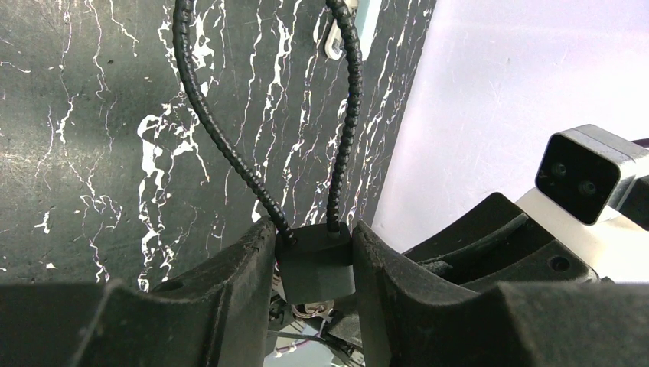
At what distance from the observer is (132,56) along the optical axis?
0.777ft

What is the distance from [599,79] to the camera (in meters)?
0.542

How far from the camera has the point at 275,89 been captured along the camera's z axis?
36.4 centimetres

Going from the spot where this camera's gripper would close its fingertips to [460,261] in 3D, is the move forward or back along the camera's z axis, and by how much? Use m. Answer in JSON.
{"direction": "forward", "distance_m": 0.032}

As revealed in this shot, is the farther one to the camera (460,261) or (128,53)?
(128,53)

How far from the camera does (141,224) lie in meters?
0.285

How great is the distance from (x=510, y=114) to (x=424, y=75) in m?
0.182

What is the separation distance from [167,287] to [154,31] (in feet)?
0.775

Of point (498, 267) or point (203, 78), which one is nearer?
point (498, 267)

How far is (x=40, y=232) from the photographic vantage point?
0.226 meters

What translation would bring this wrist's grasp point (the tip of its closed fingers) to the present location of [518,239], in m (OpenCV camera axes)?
(0.114, 0.012, 0.034)

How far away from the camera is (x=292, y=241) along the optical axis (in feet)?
0.446

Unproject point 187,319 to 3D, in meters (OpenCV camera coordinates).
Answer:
(-0.019, 0.020, 0.049)

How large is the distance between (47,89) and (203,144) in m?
0.125

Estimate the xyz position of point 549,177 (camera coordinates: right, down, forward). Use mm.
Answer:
(134, -5, 190)

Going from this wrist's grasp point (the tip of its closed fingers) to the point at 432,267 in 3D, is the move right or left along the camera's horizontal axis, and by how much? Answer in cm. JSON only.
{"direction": "right", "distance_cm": 6.3}

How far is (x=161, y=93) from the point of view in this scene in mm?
263

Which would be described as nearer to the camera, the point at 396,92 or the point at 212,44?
the point at 212,44

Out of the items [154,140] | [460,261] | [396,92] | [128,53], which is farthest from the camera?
[396,92]

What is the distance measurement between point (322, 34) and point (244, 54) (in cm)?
12.6

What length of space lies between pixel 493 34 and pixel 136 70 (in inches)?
25.01

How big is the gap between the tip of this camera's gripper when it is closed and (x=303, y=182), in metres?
0.320

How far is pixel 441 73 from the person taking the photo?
67.5cm

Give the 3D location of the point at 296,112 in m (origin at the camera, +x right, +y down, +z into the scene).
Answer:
(-0.027, -0.092, 0.406)

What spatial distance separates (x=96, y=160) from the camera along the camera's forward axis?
240 millimetres

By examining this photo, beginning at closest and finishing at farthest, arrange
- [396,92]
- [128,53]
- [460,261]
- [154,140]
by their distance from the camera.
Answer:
[460,261] → [128,53] → [154,140] → [396,92]

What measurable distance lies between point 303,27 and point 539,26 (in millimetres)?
476
